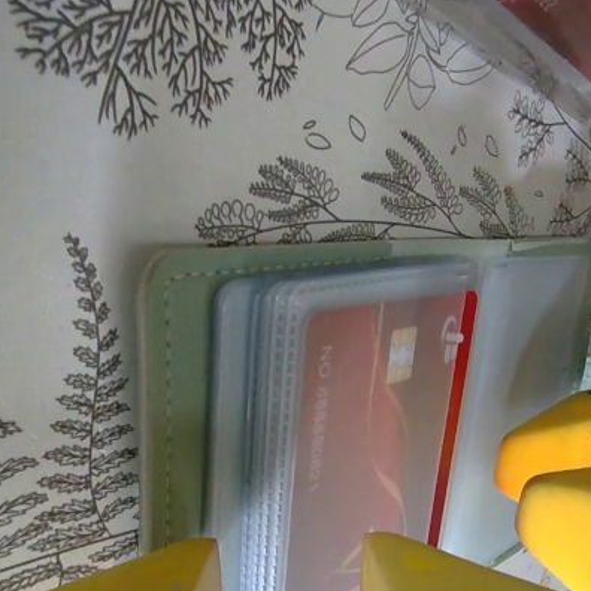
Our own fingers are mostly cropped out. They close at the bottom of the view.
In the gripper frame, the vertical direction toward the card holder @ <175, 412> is up.
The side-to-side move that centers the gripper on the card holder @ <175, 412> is 1.9 centimeters left.
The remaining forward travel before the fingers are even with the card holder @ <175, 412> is 1.0 centimeters.
